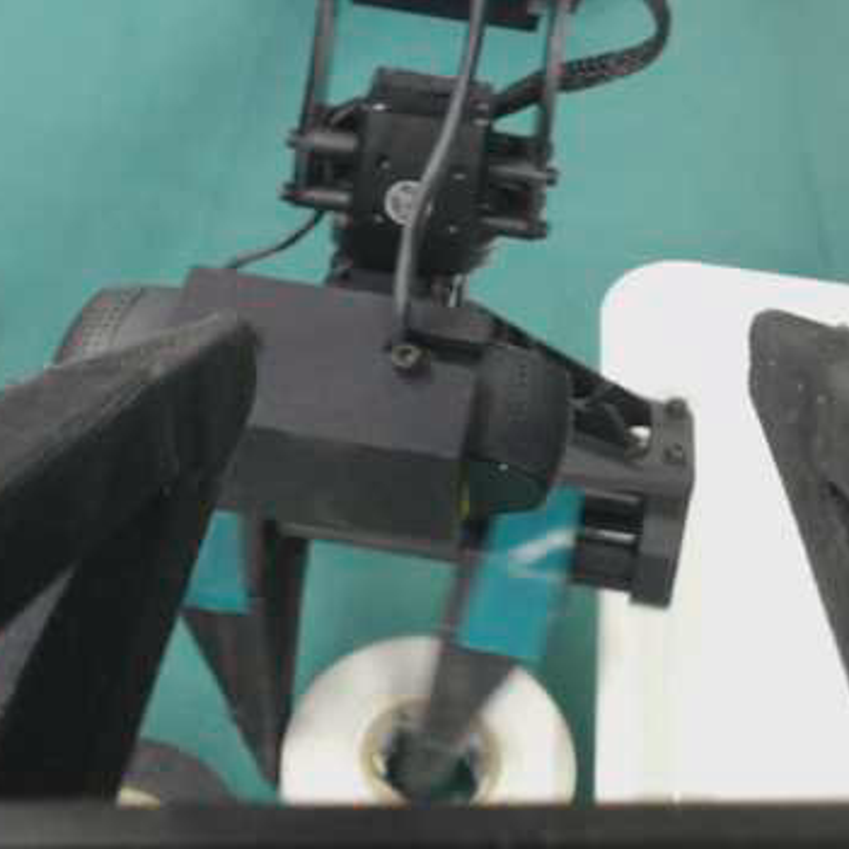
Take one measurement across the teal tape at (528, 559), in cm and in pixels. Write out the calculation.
Physical size ≈ 1.8 cm
Opposite edges: (481, 557), (567, 582)
Size in the image = sqrt((567 - 481)^2 + (582 - 557)^2) = 90 px
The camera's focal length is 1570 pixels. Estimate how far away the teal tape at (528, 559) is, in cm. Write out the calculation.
Distance from the camera = focal length * physical size / size in the image = 1570 * 1.8 / 90 = 31.4 cm
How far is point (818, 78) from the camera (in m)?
0.714
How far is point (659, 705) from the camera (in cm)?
44.1
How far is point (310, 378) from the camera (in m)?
0.271
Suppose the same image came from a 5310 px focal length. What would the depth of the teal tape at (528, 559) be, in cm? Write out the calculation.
Distance from the camera = focal length * physical size / size in the image = 5310 * 1.8 / 90 = 106.2 cm
